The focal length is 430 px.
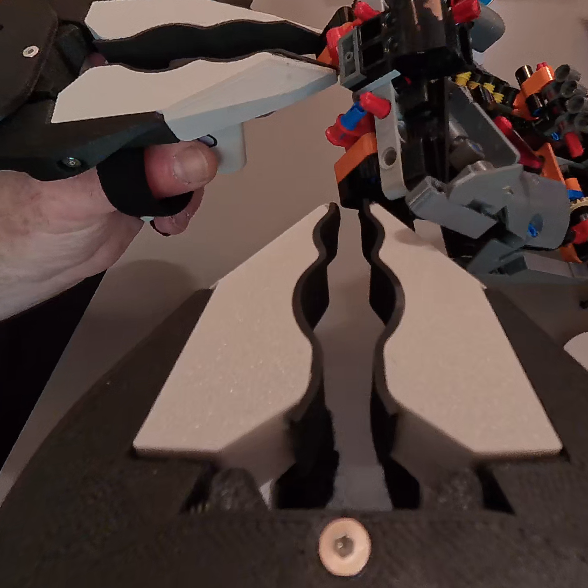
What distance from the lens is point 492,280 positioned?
0.27 m

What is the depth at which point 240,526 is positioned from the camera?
0.06 metres

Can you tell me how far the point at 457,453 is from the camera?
6.5cm

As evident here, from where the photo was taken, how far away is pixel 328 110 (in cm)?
40.2

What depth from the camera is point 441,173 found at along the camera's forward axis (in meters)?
0.11

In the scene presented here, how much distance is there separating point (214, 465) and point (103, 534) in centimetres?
1.5

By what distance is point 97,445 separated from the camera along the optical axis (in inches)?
2.79

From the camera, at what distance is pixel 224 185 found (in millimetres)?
368

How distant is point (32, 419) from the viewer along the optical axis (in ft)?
0.93

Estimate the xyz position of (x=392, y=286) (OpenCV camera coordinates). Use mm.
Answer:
(23, -2, 97)

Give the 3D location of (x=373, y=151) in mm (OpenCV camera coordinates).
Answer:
(26, -45, 130)

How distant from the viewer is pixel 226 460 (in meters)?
0.07

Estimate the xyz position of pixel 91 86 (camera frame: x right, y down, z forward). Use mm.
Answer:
(-72, -78, 163)
